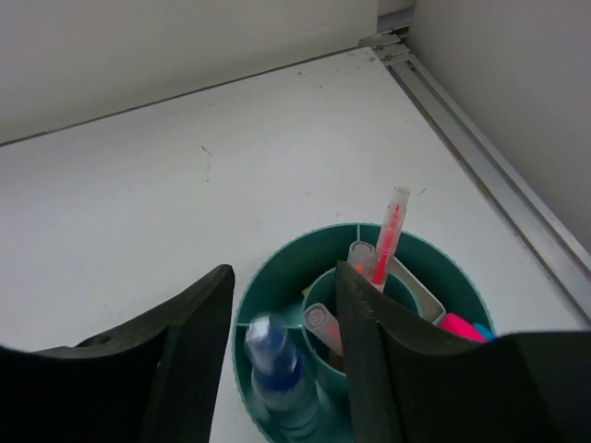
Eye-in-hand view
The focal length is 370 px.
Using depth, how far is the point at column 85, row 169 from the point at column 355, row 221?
around 33.8 cm

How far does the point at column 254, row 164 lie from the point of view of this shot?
around 41.9 cm

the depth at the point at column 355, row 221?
around 36.0 cm

